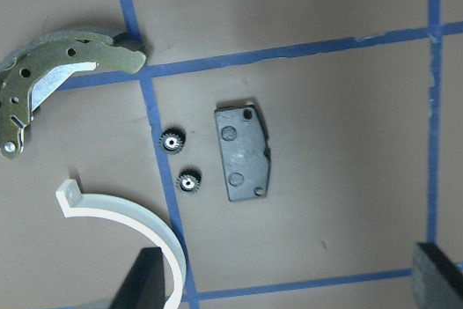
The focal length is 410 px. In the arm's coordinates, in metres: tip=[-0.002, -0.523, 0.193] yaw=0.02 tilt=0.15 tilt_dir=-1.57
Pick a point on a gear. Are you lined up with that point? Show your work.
Gear: at (172, 141)
Where the gripper would land: (269, 113)
Error right in the image ~ -0.085 m
Error up in the image ~ -0.022 m
Image right, in the arm's axes = (cos(yaw), sin(yaw)) = (cos(0.02), sin(0.02)) = (1.000, 0.020)
Image up, in the arm's axes = (-sin(yaw), cos(yaw)) = (-0.020, 1.000)
Move = error right * image right + error up * image up = -0.085 * (1.000, 0.020) + (-0.022) * (-0.020, 1.000) = (-0.085, -0.024) m
Goal = tip + move = (-0.002, -0.523) + (-0.085, -0.024) = (-0.087, -0.547) m
Length of the move = sqrt((-0.085)**2 + (-0.024)**2) = 0.088 m
Lined up (within 0.02 m)? 0.088 >= 0.02, so no
